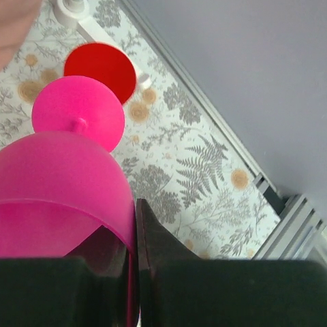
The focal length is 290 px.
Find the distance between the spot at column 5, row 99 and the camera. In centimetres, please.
43 cm

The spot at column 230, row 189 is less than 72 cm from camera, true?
yes

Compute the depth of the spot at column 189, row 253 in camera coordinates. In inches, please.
3 in

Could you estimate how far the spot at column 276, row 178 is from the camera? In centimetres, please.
66 cm

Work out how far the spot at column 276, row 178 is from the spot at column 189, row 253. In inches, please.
25 in

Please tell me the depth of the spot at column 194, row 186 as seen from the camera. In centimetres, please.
54 cm

